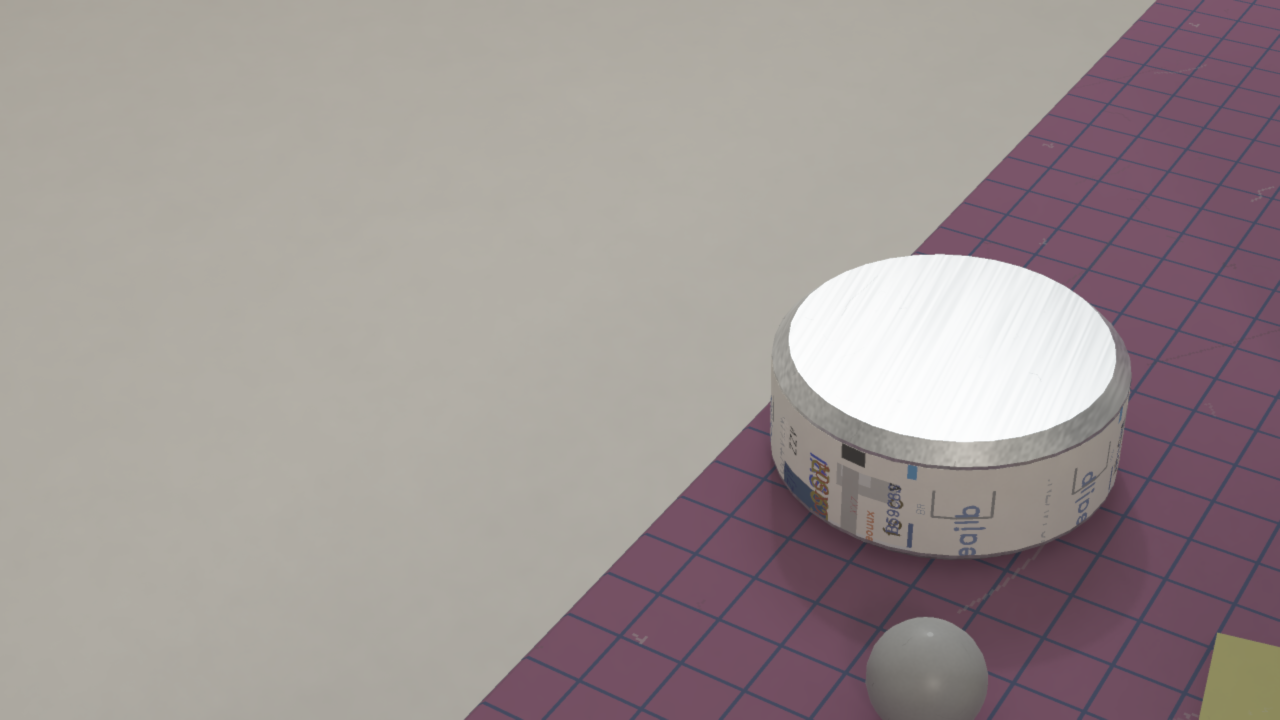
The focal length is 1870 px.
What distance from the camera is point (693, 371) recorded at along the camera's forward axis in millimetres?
1605

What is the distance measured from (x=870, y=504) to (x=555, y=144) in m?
1.535

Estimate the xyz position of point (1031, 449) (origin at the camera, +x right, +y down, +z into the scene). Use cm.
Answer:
(8.7, 2.0, 41.5)

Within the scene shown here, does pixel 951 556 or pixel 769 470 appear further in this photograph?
pixel 769 470

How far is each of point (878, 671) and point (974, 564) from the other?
62mm

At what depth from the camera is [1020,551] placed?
43.1cm

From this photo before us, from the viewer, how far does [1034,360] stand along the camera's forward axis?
438 millimetres

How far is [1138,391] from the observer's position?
0.485 metres

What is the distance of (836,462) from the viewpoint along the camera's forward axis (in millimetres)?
428

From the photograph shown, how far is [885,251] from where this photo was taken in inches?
68.91

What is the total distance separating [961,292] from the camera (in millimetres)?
462

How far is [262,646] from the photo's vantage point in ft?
4.422

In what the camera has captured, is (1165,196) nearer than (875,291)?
No

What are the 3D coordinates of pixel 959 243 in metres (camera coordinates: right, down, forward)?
(0.093, -0.034, 0.546)

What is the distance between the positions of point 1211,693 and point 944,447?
7.6 centimetres

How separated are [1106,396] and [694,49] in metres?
1.714

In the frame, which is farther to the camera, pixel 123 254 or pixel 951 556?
pixel 123 254
